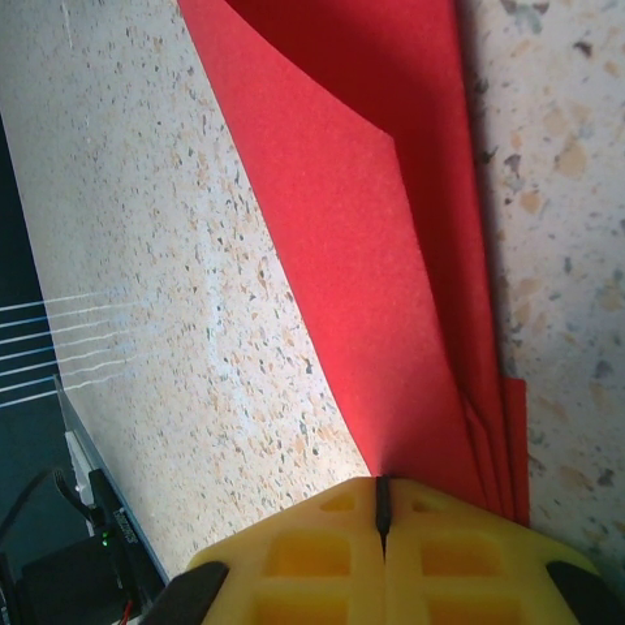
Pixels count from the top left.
<question>Find the depth of the bright red paper wedge @ (378, 261).</question>
<answer>It's roughly 8.1 cm from the lens.</answer>
<question>What would it take, sideways and vertically, for the arm to point at the bright red paper wedge @ (378, 261)?</question>
<answer>0.2 cm to the left and 4.5 cm up, then it's aligned.</answer>
